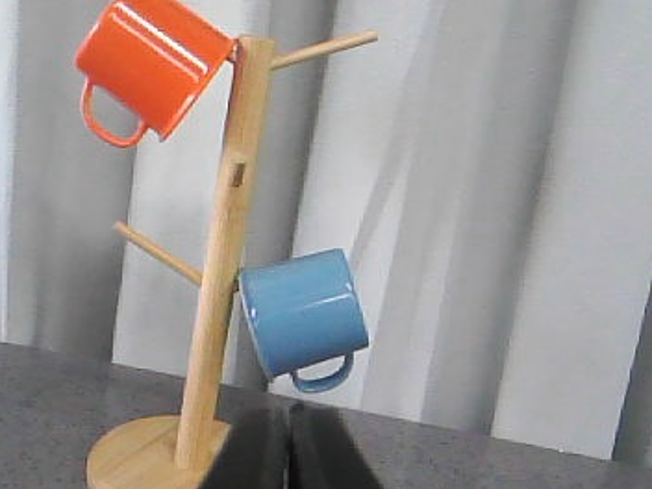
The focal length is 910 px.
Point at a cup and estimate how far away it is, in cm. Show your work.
Position in the image: (150, 52)
Edge pixels: (90, 33), (191, 105)
Apparent size = √((191 - 90)² + (105 - 33)²) = 124 px
True size ≈ 6.7 cm
Depth = focal length × true size / apparent size = 910 × 6.7 / 124 = 49.2 cm
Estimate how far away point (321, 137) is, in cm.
69.0
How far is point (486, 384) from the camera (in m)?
0.749
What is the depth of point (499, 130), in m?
0.684
